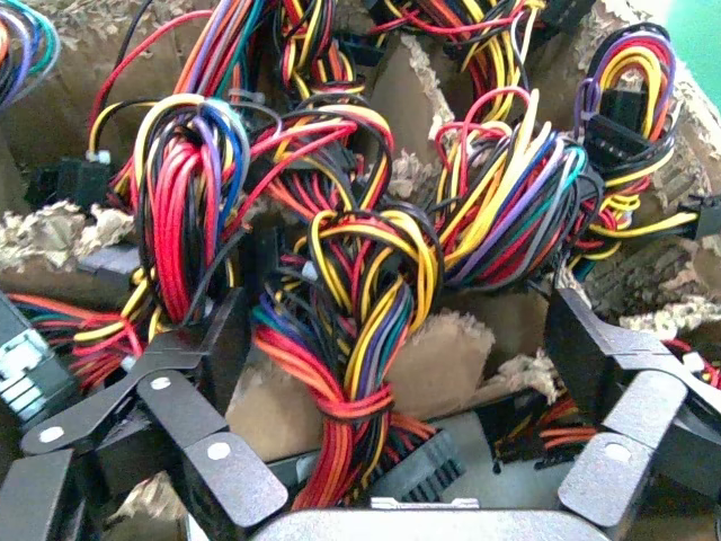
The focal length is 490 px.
depth reading for the grey metal power supply located at column 470, row 445 ... 23.3 cm.
depth at pixel column 383, row 416 ... 16.2 cm.
lens-to-pixel column 699, row 115 distance ... 18.5 cm.
pixel column 54, row 245 depth value ... 16.3 cm.
pixel column 376, row 312 camera range ... 15.2 cm.
